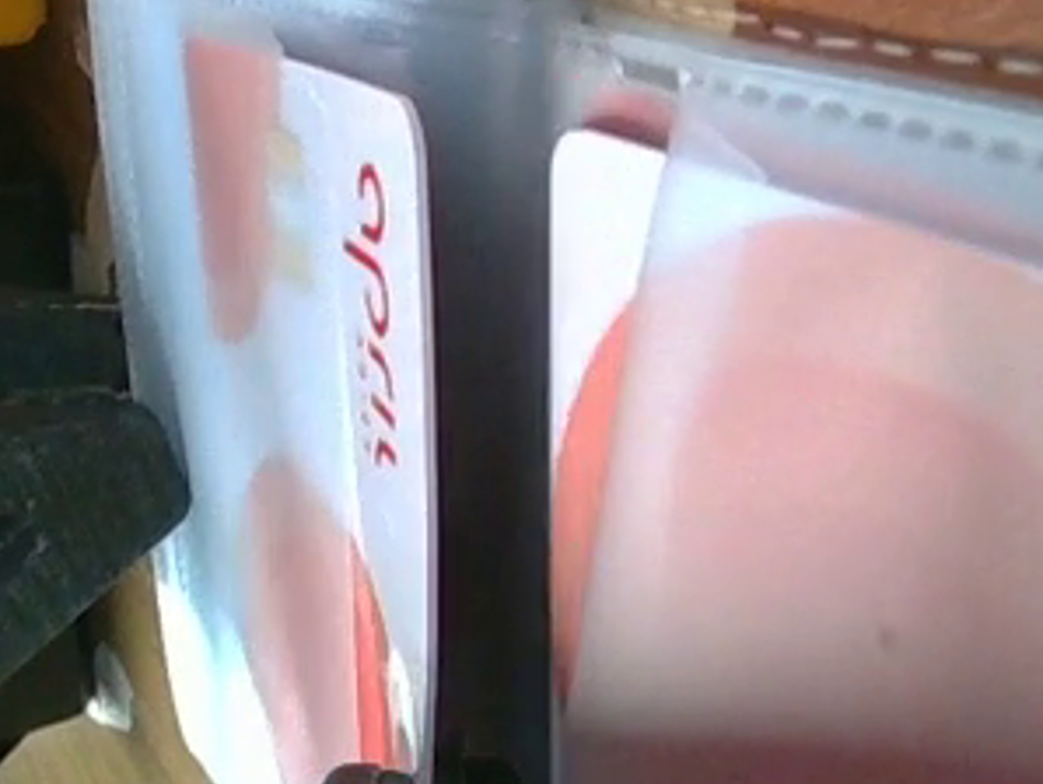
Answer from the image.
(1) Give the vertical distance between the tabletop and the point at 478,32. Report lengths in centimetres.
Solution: 0.0 cm
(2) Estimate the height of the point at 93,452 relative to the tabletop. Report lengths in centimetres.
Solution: 1.9 cm
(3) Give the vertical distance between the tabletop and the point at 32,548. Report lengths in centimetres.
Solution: 2.6 cm
